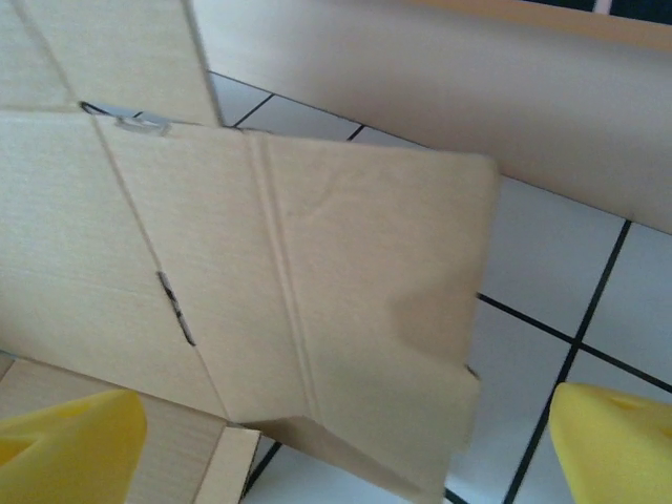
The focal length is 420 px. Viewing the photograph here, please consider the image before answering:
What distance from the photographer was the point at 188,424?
0.704 feet

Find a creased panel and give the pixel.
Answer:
[315, 284]

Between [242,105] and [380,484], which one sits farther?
[242,105]

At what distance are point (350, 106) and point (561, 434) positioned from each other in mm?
295

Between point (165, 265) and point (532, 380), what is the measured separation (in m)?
0.181

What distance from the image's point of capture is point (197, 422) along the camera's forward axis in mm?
215

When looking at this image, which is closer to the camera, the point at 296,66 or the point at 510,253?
the point at 510,253

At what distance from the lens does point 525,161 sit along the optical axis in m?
0.271

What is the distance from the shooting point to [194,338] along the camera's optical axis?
0.532ft

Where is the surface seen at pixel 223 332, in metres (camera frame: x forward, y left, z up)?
(0.152, 0.041, -0.028)

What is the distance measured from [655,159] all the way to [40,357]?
36.4 centimetres

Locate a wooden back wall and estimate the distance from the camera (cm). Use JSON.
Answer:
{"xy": [473, 95], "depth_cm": 26.1}

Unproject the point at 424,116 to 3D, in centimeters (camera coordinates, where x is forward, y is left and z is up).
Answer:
(29.5, -6.4, 10.0)

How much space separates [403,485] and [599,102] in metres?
0.217

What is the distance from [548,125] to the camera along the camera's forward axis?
0.245 metres

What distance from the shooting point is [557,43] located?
8.34 inches

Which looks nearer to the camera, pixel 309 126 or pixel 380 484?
pixel 380 484

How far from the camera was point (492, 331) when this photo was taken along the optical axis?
225 mm

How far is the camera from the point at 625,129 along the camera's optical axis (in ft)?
0.725
